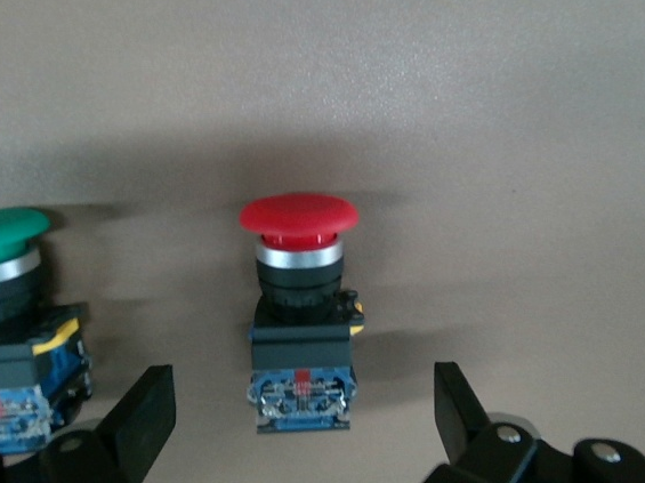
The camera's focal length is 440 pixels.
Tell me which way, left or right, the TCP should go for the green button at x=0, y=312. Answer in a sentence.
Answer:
The green button at x=0, y=312 is positioned to the gripper's left.
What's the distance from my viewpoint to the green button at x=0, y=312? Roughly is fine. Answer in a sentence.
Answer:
The z-distance from the camera to the green button at x=0, y=312 is 14 cm.
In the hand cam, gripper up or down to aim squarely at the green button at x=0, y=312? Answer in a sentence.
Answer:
For the fingers to point right at the green button at x=0, y=312, the wrist-cam view says move up.
